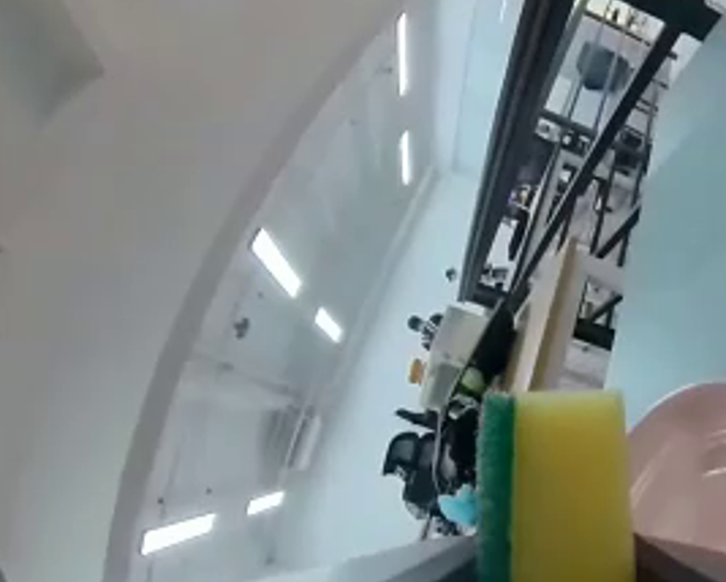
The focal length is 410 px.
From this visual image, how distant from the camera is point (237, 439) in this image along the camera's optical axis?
5.59 meters

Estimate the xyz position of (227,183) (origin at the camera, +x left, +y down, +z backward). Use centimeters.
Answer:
(70.4, -53.6, -224.4)

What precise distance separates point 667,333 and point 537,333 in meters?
0.70

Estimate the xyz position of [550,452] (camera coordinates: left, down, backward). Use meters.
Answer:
(-0.041, 0.038, -0.084)

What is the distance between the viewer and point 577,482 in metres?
0.08

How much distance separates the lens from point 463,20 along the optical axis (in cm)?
505.7

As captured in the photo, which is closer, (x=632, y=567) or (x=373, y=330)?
(x=632, y=567)

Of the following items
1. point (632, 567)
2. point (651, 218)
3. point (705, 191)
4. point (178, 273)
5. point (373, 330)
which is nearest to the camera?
point (632, 567)

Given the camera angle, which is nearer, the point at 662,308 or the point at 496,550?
the point at 496,550

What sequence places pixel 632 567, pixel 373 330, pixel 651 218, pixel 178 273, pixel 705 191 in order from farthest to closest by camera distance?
pixel 373 330, pixel 178 273, pixel 651 218, pixel 705 191, pixel 632 567

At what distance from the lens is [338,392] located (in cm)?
650.6

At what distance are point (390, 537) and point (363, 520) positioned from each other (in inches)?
18.80

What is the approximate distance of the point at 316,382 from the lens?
6.62 m

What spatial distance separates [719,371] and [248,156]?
2.38m

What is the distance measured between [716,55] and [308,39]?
268.4 centimetres

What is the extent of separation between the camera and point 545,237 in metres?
1.20

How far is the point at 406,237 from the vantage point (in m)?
6.54

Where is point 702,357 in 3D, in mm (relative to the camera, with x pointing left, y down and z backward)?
(-212, 41, -198)

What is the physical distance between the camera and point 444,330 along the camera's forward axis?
169.0cm

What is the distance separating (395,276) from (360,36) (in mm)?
4101

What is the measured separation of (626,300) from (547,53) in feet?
1.68

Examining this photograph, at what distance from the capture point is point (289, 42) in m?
2.56

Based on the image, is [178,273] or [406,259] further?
[406,259]
